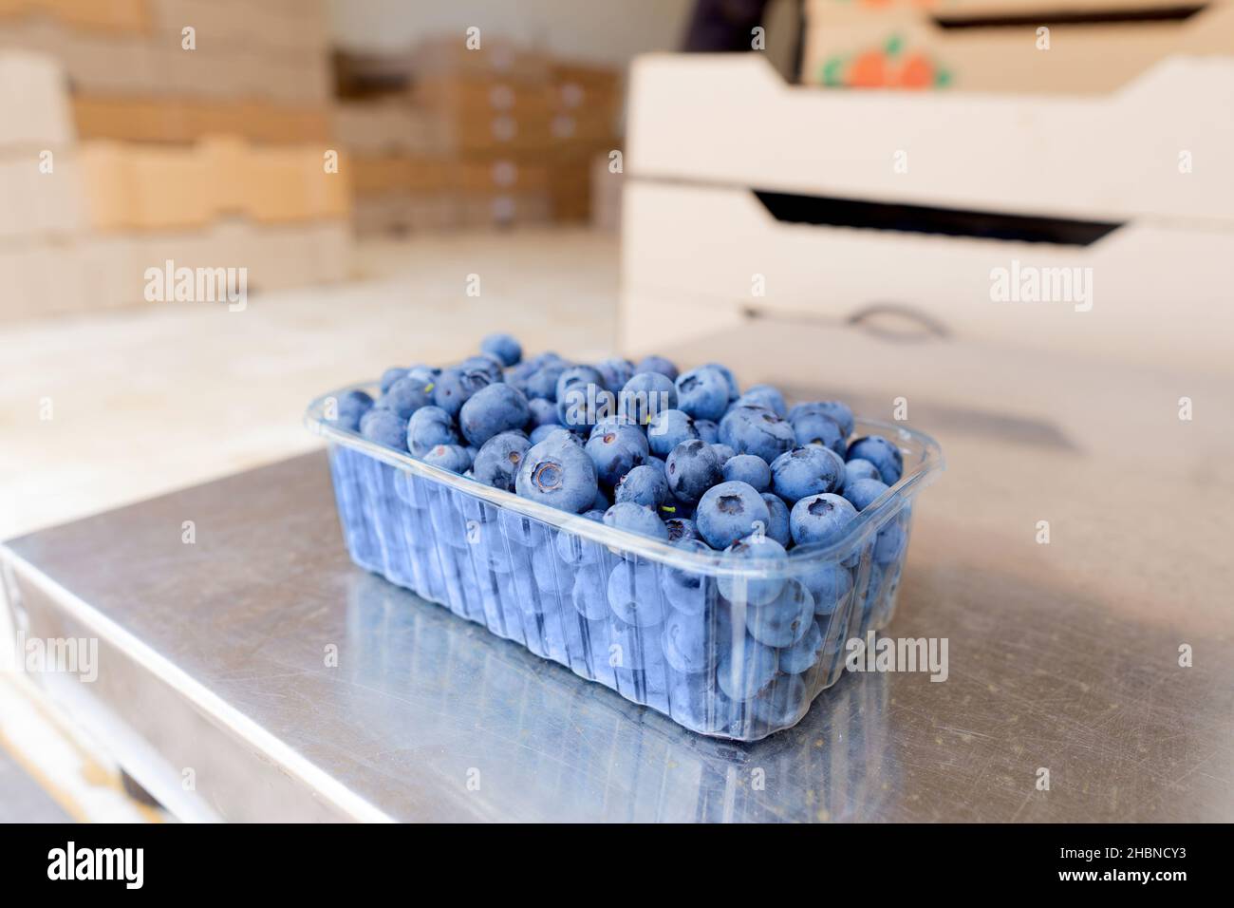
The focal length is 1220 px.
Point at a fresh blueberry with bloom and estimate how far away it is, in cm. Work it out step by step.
Pixel: (558, 476)
Endpoints: (523, 456), (595, 496)
Span in the image = √((595 - 523)² + (496 - 456)²) = 82 px
Physical span ≈ 2.0 cm
Depth = focal length × physical span / span in the image = 1220 × 2.0 / 82 = 29.8 cm
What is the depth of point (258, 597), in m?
0.37
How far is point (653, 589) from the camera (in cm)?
28.7
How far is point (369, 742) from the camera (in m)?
0.30
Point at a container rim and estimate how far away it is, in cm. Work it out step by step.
Pixel: (649, 545)
Endpoints: (308, 426), (906, 505)
Span in the image = √((906 - 308)² + (505 - 426)²) = 603 px
Physical span ≈ 14.7 cm
Depth = focal length × physical span / span in the image = 1220 × 14.7 / 603 = 29.7 cm
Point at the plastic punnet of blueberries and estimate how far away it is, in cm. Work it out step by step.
Pixel: (630, 487)
Endpoints: (325, 418), (892, 595)
Span in the image = √((892 - 325)² + (595 - 418)²) = 594 px
Physical span ≈ 15.4 cm
Depth = focal length × physical span / span in the image = 1220 × 15.4 / 594 = 31.6 cm
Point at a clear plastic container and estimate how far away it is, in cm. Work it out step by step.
Pixel: (606, 563)
Endpoints: (340, 519), (877, 628)
Span in the image = √((877 - 340)² + (628 - 519)²) = 548 px
Physical span ≈ 13.8 cm
Depth = focal length × physical span / span in the image = 1220 × 13.8 / 548 = 30.7 cm
